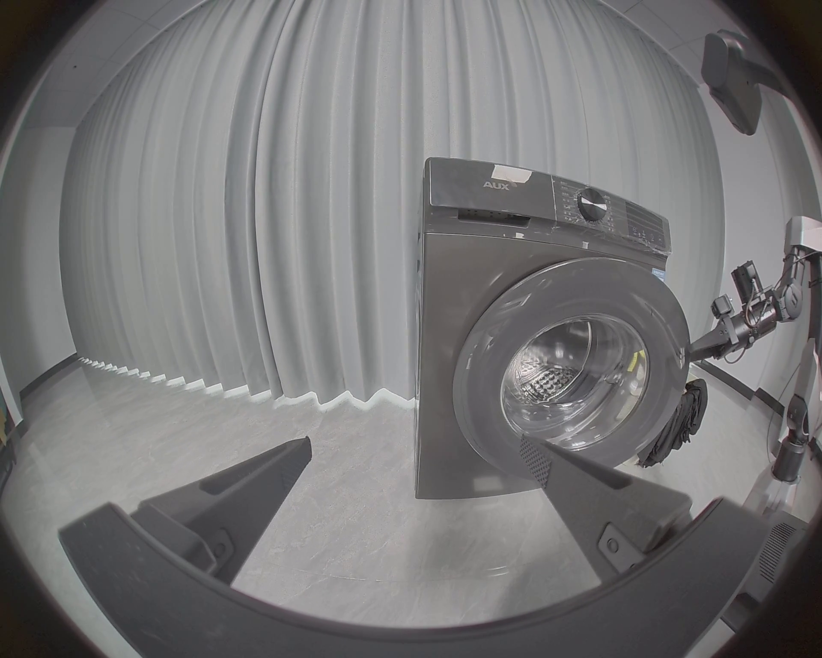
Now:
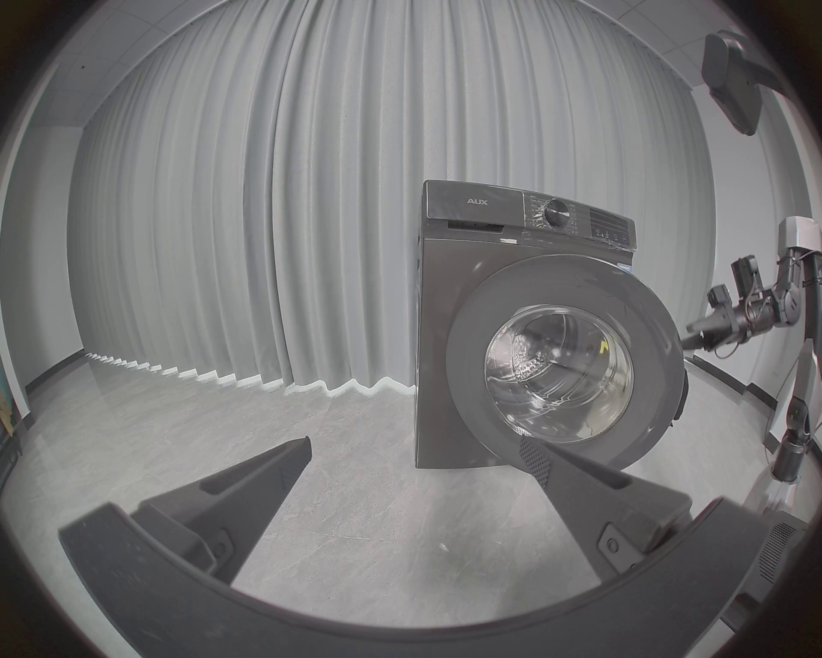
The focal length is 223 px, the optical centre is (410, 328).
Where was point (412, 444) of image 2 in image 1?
[412, 469]
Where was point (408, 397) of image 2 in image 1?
[408, 412]
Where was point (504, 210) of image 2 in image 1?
[529, 199]
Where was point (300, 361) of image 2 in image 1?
[289, 372]
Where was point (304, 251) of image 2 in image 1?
[291, 251]
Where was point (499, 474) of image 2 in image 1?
[509, 503]
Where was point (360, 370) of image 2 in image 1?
[354, 382]
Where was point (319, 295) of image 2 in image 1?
[307, 300]
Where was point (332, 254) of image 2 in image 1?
[321, 254]
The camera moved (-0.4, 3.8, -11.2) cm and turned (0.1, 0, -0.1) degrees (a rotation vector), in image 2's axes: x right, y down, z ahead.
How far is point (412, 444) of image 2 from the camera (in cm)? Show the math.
Same point in image 1: (412, 469)
Lens distortion: too large to triangulate
Estimated depth ≈ 80.8 cm
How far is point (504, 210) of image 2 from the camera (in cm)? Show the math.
Same point in image 1: (529, 199)
Lens distortion: too large to triangulate
Estimated depth ≈ 41.9 cm
